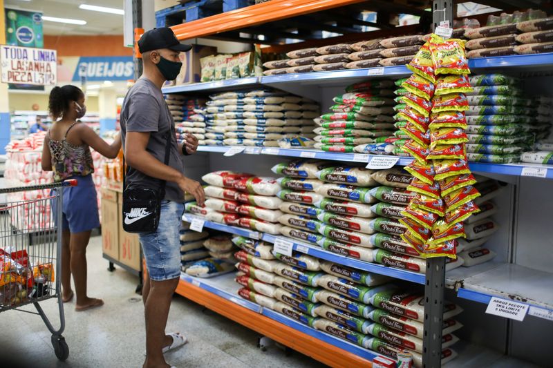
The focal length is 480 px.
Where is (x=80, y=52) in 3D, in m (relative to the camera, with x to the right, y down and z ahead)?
(-6.94, -4.67, 16.92)

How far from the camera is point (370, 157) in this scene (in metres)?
2.60

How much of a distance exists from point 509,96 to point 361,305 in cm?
139

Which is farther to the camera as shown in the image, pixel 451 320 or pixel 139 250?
pixel 139 250

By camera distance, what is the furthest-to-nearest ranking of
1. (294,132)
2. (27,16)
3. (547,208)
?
1. (27,16)
2. (294,132)
3. (547,208)

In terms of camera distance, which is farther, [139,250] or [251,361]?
[139,250]

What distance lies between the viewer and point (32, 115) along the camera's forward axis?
15469 millimetres

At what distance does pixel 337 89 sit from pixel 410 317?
183 cm

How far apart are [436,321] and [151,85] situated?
6.42 ft

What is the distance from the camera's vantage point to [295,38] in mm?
3922

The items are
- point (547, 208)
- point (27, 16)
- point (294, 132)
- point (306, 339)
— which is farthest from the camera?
point (27, 16)

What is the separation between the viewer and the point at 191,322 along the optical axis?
3.92 meters

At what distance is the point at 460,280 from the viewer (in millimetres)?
2318

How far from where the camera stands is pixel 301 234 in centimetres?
318

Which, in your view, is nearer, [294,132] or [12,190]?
[12,190]

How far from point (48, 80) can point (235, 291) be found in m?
7.05

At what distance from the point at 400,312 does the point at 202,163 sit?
8.98 ft

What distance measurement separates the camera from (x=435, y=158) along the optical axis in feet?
7.14

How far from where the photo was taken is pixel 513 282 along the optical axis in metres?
2.35

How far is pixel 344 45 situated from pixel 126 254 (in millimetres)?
3222

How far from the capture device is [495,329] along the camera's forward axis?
284 cm

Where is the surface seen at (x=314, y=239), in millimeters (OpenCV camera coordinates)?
(243, 361, 3084)

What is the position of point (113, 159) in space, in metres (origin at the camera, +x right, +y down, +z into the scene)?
(-1.82, -0.27, 5.34)
